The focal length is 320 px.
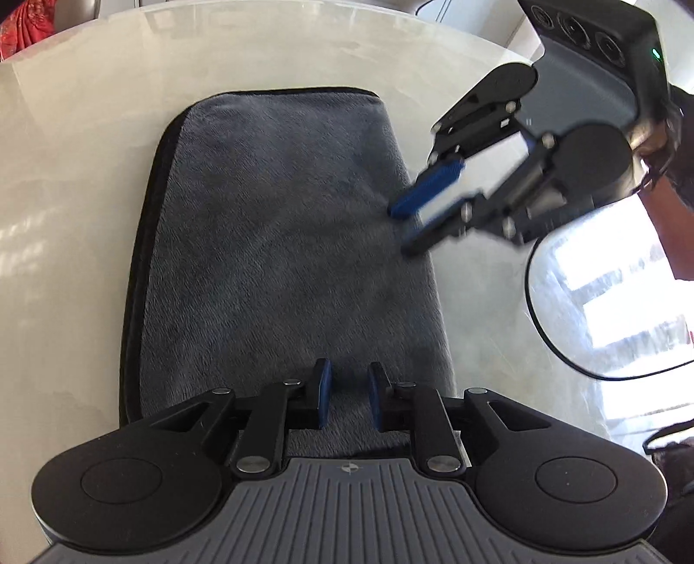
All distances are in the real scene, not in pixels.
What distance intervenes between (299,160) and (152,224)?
0.393 feet

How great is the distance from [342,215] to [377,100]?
15.6 cm

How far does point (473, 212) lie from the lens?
0.193 meters

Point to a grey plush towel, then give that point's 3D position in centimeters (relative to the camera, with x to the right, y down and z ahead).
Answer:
(277,243), at (-4.7, -3.2, 19.9)

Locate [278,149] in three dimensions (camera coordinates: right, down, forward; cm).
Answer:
(-5.8, -11.4, 22.9)

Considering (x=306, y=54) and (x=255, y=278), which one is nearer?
(x=255, y=278)

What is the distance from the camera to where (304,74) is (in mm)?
309

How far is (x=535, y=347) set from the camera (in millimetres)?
240

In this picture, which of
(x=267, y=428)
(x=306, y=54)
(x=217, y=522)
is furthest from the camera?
(x=306, y=54)

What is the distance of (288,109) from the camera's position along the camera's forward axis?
0.248 meters

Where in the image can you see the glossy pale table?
[65, 217]

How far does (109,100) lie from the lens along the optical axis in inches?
9.24

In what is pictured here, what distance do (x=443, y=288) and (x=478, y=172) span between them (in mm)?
161

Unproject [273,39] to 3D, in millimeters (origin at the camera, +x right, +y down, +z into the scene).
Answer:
(-109, -357, 336)

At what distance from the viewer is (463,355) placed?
22.0 centimetres

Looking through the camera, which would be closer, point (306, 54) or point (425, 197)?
point (425, 197)

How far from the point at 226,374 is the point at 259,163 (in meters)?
0.153

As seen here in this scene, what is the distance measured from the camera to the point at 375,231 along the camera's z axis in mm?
218

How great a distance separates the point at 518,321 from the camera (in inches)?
9.76

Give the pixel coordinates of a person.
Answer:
[668,143]
